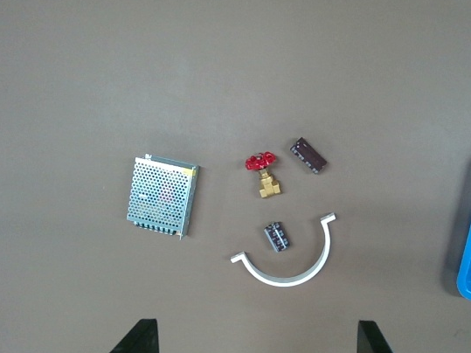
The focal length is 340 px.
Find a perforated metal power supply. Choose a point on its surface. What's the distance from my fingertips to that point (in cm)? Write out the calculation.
Where the fingertips would meet: at (257, 338), depth ≈ 16.4 cm
Perforated metal power supply: at (164, 183), depth ≈ 57.1 cm
Ahead = object depth − fingertip depth = 57.1 − 16.4 = 40.7 cm
Right of the fingertips ≈ -18.2 cm
Down from the fingertips ≈ -10.9 cm
Straight-line distance = √(ahead² + right² + down²) = √(40.7² + (-18.2)² + (-10.9)²) = 45.9 cm
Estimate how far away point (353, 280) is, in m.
0.621
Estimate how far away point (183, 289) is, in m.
0.635
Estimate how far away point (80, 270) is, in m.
0.636
